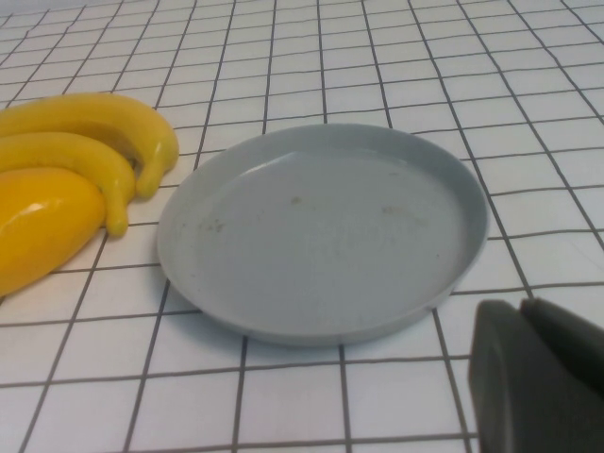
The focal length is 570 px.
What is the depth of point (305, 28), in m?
0.596
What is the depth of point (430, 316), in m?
0.294
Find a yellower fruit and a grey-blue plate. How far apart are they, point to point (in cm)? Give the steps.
Yellower fruit: pixel (51, 208), depth ≈ 33.7 cm
Grey-blue plate: pixel (315, 235), depth ≈ 34.9 cm
Gap in the image plane ≈ 15.6 cm
Depth gap = 34.9 - 33.7 = 1.2 cm
Straight-line distance = √(gap in the image plane² + depth gap²) = √(15.6² + 1.2²) = 15.6 cm
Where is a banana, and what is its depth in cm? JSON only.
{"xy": [116, 120], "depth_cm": 42.9}
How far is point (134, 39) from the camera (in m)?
0.626
